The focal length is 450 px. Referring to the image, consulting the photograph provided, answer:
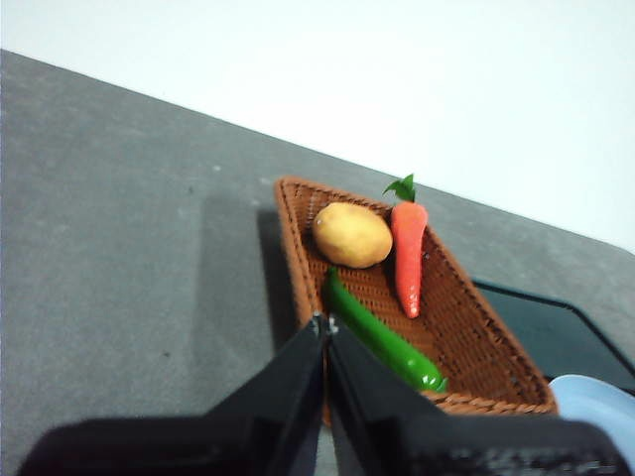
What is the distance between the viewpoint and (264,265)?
43.1 centimetres

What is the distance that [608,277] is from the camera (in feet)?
2.78

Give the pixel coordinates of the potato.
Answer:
[352,235]

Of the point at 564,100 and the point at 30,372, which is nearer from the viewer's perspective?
the point at 30,372

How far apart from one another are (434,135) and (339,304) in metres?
0.54

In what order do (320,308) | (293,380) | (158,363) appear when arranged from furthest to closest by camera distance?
(320,308) → (158,363) → (293,380)

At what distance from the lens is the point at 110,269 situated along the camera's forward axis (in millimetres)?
345

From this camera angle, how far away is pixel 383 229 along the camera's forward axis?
453 millimetres

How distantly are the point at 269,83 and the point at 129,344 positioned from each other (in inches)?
20.61

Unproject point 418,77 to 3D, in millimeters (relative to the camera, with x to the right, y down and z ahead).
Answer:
(155, -268, 753)

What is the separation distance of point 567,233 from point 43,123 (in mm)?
992

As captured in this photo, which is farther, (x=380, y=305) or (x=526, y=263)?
(x=526, y=263)

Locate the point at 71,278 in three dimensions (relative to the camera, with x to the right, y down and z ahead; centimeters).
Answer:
(-18.0, 2.8, 32.2)

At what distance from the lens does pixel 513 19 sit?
0.73 meters

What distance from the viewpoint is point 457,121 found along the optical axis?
81.1 cm

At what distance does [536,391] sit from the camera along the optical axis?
12.99 inches

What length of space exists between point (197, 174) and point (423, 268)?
0.28 metres

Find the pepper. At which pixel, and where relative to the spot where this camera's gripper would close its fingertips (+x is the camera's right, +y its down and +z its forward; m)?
(382, 336), offset (0.043, 0.045, 0.221)

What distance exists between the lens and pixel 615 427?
43.1cm
